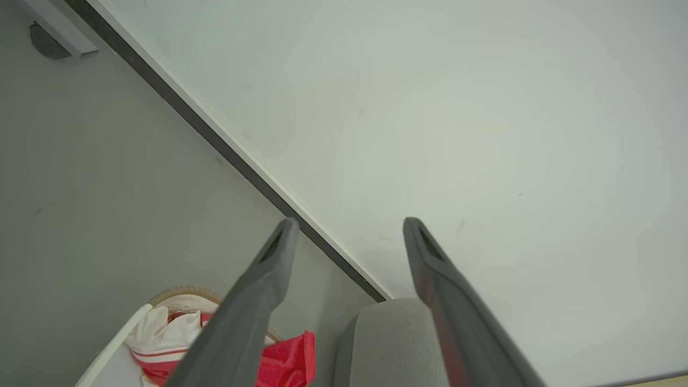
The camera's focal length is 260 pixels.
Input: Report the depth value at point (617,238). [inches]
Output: I'd say 28.5 in.
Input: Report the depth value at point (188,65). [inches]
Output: I'd say 23.1 in.
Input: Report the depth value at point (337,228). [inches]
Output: I'd say 32.9 in.
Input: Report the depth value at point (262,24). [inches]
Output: I'd say 20.6 in.
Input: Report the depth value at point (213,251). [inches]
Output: I'd say 22.9 in.
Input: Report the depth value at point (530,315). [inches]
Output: I'd say 38.8 in.
